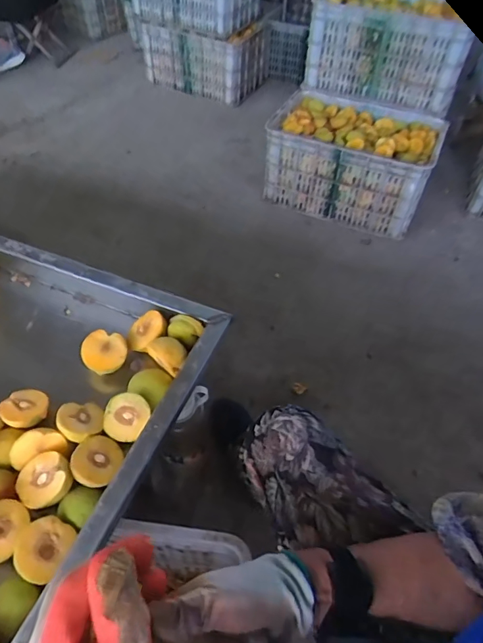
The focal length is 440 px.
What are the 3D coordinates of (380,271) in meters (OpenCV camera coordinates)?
(0.432, -0.156, 1.364)

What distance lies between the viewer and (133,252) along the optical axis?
139.2 centimetres

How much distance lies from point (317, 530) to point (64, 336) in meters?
0.480

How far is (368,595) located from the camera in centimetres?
38.1

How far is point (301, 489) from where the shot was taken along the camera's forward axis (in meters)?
0.473

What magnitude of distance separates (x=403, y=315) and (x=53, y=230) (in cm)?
111.1

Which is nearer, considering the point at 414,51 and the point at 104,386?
the point at 104,386

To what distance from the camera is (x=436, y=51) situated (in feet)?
4.123

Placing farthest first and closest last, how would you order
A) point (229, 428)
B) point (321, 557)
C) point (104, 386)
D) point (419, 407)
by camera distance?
point (419, 407) → point (229, 428) → point (104, 386) → point (321, 557)

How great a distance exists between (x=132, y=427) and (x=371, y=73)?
135.9 cm

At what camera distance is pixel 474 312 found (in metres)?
1.225

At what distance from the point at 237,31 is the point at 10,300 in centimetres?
202.0

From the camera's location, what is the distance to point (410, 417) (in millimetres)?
1049

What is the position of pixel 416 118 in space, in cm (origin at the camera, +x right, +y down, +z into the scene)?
(56.7, -65.9, 142.6)

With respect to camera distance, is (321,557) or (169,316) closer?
(321,557)

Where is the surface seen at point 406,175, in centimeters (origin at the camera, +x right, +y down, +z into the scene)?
(47.4, -41.7, 125.8)

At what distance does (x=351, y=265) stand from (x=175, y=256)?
0.549 m

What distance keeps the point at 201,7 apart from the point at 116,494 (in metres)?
2.266

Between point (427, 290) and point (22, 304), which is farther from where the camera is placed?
point (427, 290)

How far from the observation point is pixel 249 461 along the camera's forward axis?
525mm

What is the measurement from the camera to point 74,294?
72.4 centimetres

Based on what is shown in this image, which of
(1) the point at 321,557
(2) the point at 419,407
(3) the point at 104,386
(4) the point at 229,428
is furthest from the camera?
(2) the point at 419,407

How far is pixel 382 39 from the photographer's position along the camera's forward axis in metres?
1.259
